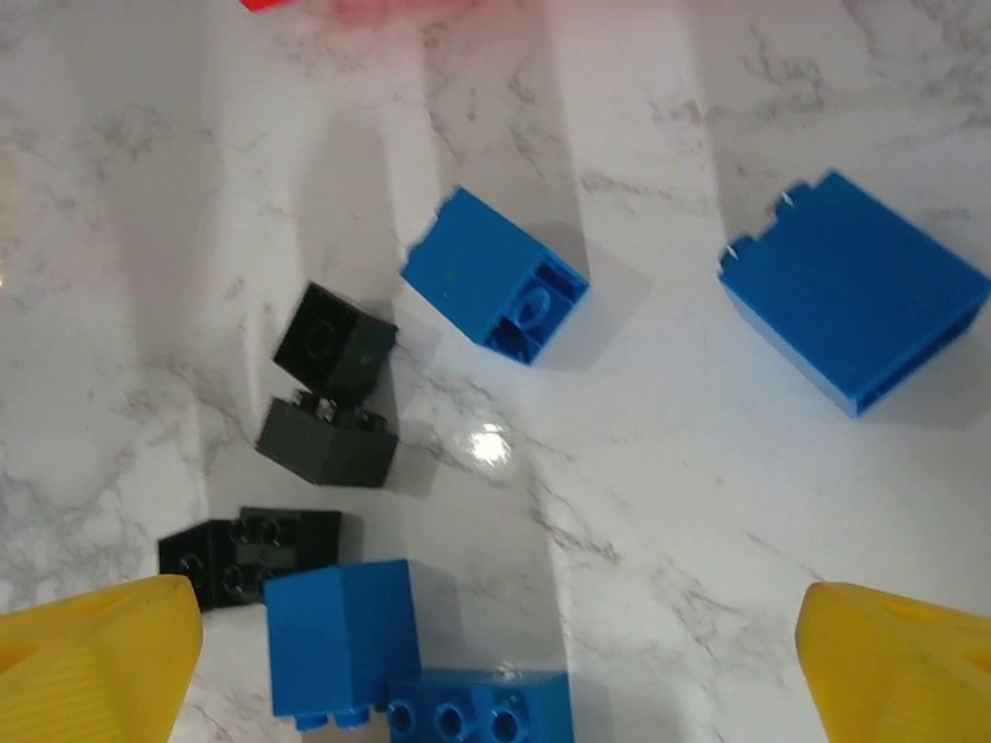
1. If you cut the photo in half but wanted to keep the blue brick at (342, 626), which half would you throw away, right or left? Answer in JSON.
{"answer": "right"}
2. Of the blue lego at (844, 285) and the blue brick at (342, 626), how many sit further left in the photo than the blue brick at (342, 626): none or one? Answer in JSON.
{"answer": "none"}
3. Suppose a hand presses on the camera-view right side of the blue lego at (844, 285) and shoves it sideways; will the blue lego at (844, 285) go away from the gripper or toward the gripper? Answer in JSON.
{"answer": "toward the gripper"}
4. If a level laser beam moves downward across the image from its top, which of the blue brick at (342, 626) or the blue lego at (844, 285) does it cross first? Answer in JSON.
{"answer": "the blue lego"}
